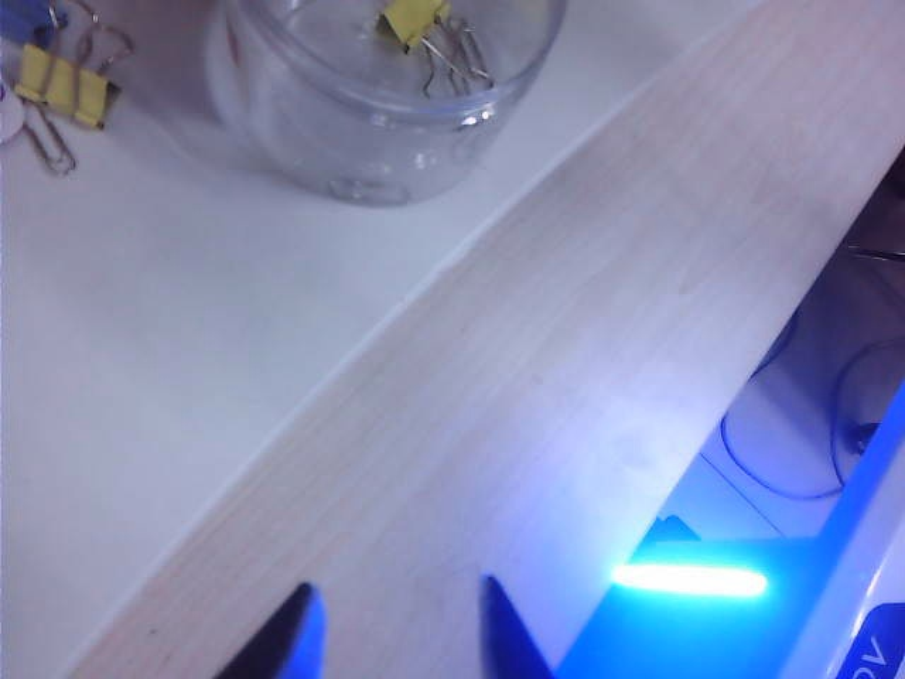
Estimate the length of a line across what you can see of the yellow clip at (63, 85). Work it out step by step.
True size ≈ 1.5 cm
Opposite edges: (53, 108), (73, 66)
Size in pixels = √((73 − 53)² + (108 − 66)²) = 47 px
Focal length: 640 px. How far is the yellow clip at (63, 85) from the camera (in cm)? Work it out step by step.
Depth = focal length × true size / size in pixels = 640 × 1.5 / 47 = 20.4 cm
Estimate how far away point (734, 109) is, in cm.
37.8
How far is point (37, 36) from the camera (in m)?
0.204
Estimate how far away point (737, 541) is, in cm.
64.2
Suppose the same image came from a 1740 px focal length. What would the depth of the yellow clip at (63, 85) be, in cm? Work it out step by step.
Depth = focal length × true size / size in pixels = 1740 × 1.5 / 47 = 55.5 cm
